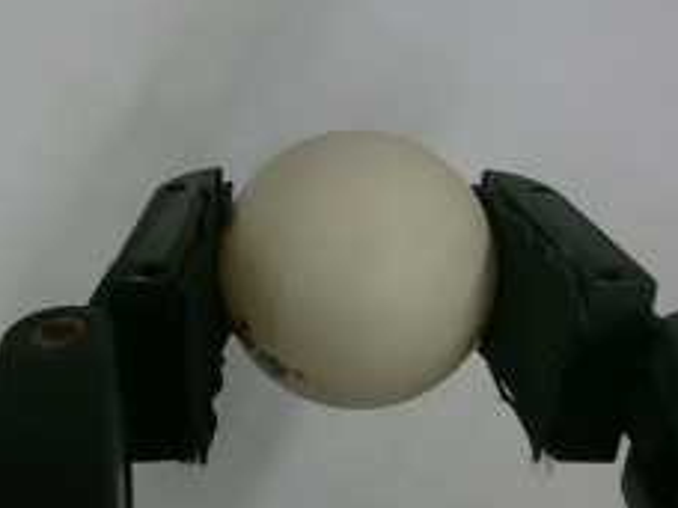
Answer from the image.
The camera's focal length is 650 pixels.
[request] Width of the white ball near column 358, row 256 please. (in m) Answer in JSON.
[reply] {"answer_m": 0.034}
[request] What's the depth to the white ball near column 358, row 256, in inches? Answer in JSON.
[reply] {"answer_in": 2.8}
